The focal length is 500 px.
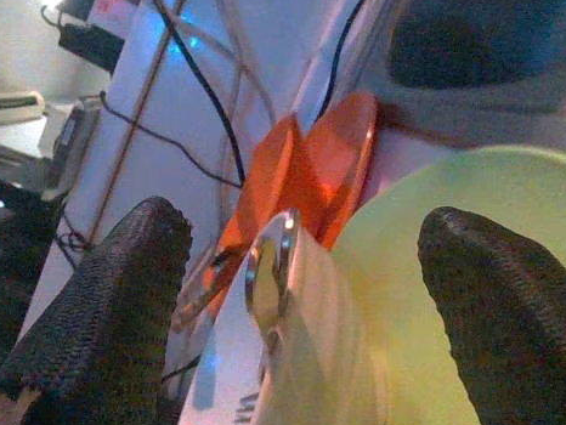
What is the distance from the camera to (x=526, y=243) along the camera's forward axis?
8.4 centimetres

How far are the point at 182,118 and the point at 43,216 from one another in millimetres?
237

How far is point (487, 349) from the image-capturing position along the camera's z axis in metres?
0.080

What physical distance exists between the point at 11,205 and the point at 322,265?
20.64 inches

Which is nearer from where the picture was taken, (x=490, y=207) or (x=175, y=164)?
(x=490, y=207)

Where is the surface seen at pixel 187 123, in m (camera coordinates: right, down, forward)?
(-0.107, -0.099, 0.536)

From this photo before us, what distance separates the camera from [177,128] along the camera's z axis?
1.761 ft

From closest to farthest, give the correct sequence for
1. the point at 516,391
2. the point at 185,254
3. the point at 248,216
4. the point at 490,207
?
1. the point at 516,391
2. the point at 185,254
3. the point at 490,207
4. the point at 248,216

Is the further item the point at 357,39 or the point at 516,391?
the point at 357,39

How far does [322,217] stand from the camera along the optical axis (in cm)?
39.4

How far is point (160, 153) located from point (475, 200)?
41.4 cm

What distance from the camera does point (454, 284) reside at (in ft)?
0.297

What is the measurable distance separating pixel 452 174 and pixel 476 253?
5.51 inches

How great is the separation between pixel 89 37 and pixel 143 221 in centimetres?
56.2

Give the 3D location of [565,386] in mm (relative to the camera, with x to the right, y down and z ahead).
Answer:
(35, 22, 63)

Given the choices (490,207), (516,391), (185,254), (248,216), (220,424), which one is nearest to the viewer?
(516,391)

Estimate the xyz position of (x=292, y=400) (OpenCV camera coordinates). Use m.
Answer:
(0.003, 0.064, 0.170)

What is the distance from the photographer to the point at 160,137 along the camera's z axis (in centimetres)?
53.4

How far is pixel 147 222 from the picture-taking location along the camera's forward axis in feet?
0.286

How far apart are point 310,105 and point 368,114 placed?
0.202 metres

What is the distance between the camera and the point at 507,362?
0.245 feet

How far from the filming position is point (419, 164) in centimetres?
28.1

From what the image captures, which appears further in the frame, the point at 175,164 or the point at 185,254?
the point at 175,164
